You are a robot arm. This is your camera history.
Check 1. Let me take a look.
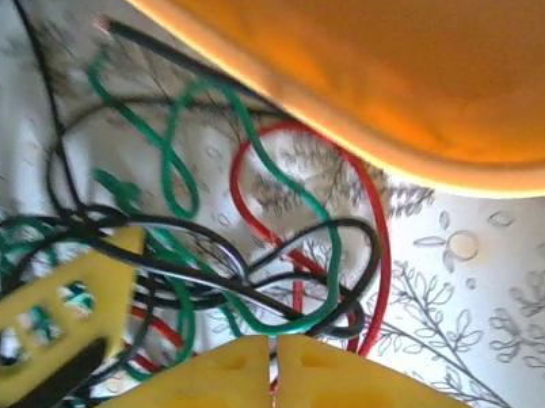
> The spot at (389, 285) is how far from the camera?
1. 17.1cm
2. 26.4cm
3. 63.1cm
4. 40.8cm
1. 17.1cm
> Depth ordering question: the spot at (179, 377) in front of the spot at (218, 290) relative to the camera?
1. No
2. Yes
2. Yes
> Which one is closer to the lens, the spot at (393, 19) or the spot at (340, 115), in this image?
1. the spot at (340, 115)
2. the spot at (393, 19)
1. the spot at (340, 115)
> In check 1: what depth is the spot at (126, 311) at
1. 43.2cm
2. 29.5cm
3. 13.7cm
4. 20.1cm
3. 13.7cm
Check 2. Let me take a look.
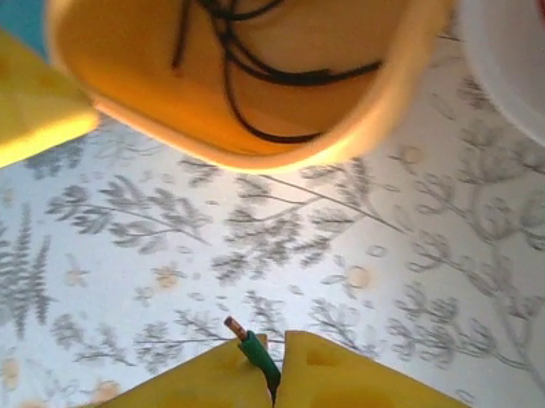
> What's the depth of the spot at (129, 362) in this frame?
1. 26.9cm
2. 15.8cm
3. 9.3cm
1. 26.9cm
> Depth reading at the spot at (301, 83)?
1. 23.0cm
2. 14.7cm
1. 23.0cm
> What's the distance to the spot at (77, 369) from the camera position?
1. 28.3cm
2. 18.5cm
1. 28.3cm
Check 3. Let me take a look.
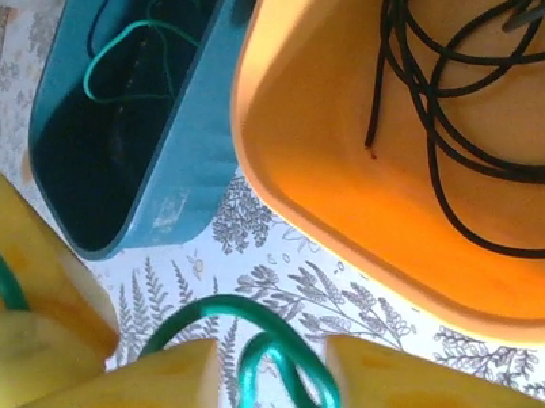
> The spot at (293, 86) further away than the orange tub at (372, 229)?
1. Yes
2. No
1. Yes
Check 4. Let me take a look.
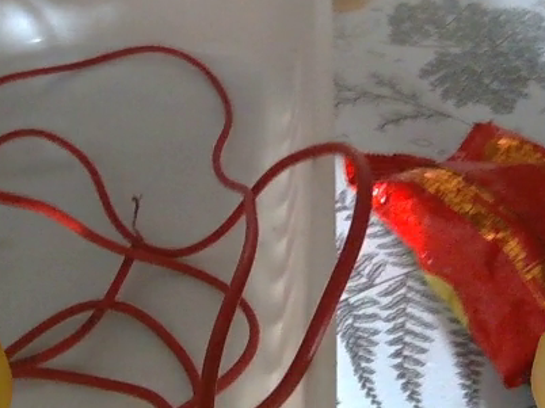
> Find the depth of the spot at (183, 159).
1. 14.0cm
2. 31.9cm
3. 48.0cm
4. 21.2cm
4. 21.2cm
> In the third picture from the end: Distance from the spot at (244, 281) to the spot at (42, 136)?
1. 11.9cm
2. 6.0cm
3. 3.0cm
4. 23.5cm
1. 11.9cm
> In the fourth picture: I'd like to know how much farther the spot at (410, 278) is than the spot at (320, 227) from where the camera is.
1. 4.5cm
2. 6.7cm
2. 6.7cm
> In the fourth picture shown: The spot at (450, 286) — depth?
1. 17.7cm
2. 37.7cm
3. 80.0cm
1. 17.7cm
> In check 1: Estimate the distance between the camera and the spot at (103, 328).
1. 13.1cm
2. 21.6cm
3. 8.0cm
1. 13.1cm
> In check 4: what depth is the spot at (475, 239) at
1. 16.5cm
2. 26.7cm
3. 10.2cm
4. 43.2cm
1. 16.5cm
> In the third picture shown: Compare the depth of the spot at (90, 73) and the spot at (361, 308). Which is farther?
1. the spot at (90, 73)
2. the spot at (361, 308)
1. the spot at (90, 73)
